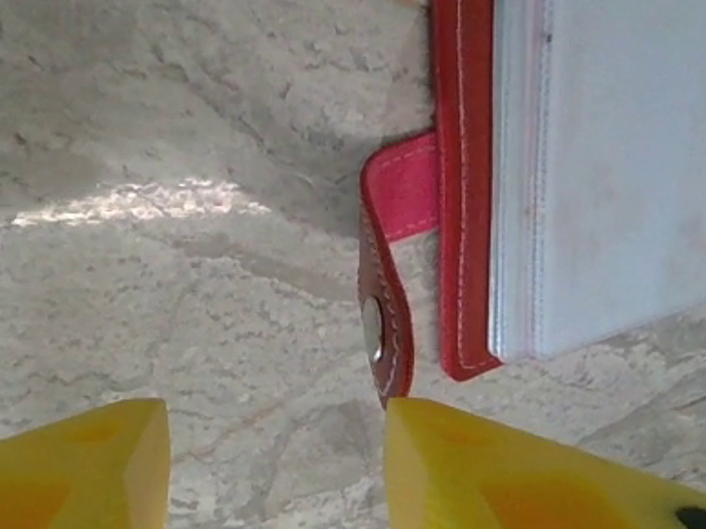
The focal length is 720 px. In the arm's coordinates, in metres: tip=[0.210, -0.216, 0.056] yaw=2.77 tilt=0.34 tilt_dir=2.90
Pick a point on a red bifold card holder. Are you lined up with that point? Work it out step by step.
Red bifold card holder: pixel (632, 150)
Going straight down, the gripper lands at: (192, 263)
Gap right in the image ≈ 0.090 m
Gap up in the image ≈ 0.015 m
Image right, in the arm's axes = (cos(yaw), sin(yaw)) = (cos(2.77), sin(2.77)) = (-0.932, 0.363)
Image up, in the arm's axes = (-sin(yaw), cos(yaw)) = (-0.363, -0.932)
Move = gap right * image right + gap up * image up = 0.090 * (-0.932, 0.363) + 0.015 * (-0.363, -0.932) = (-0.089, 0.019) m
New position = tip + move = (0.210, -0.216) + (-0.089, 0.019) = (0.121, -0.197) m
Distance to move = sqrt((-0.089)^2 + 0.019^2) = 0.091 m
Lined up (within 0.02 m)? 0.091 >= 0.02, so no
